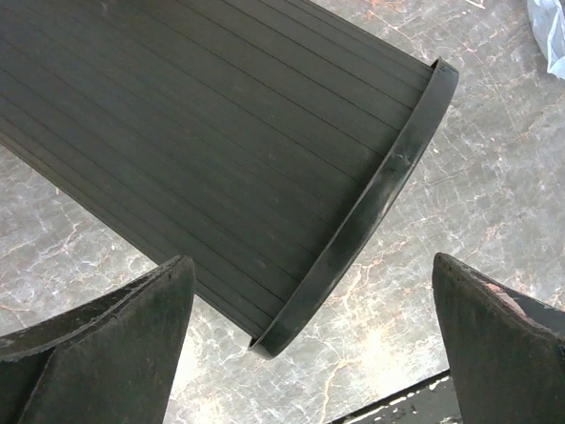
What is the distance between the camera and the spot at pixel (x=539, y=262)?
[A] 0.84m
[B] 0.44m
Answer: [B]
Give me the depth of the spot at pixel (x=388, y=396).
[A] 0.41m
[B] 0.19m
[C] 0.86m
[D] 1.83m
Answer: [A]
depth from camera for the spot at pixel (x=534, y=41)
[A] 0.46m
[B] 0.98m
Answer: [A]
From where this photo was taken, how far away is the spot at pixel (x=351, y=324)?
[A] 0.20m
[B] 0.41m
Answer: [B]
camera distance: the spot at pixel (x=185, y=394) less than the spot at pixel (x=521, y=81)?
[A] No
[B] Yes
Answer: [B]
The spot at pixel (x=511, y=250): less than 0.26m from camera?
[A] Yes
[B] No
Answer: [B]
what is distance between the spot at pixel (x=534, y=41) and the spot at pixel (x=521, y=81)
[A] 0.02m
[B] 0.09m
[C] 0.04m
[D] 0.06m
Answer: [D]
